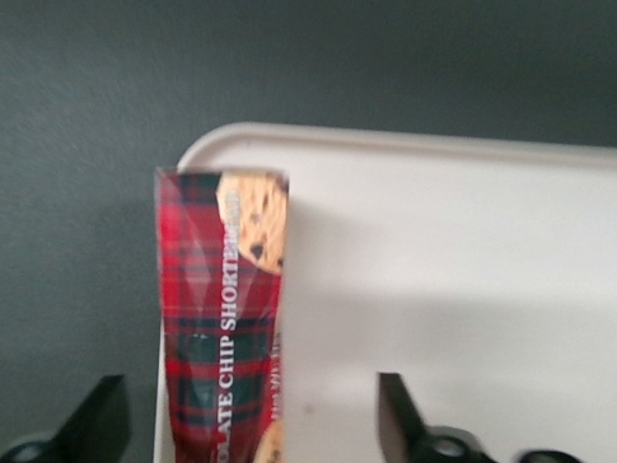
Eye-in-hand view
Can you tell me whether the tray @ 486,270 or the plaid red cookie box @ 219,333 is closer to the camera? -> Between the tray @ 486,270 and the plaid red cookie box @ 219,333, the lens is nearest to the plaid red cookie box.
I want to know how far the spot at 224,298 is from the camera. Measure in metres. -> Along the camera's viewing axis, the spot at 224,298 is 0.137 m out.
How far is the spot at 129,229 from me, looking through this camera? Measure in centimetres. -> Looking through the camera, the spot at 129,229 is about 22.9 cm away.
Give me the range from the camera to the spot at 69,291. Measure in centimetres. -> The camera is separated from the spot at 69,291 by 22.5 cm.
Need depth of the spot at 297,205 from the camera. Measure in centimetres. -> The camera sees the spot at 297,205 at a depth of 23.8 cm.
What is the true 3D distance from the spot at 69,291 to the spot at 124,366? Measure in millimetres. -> The estimated distance from the spot at 124,366 to the spot at 69,291 is 44 mm.
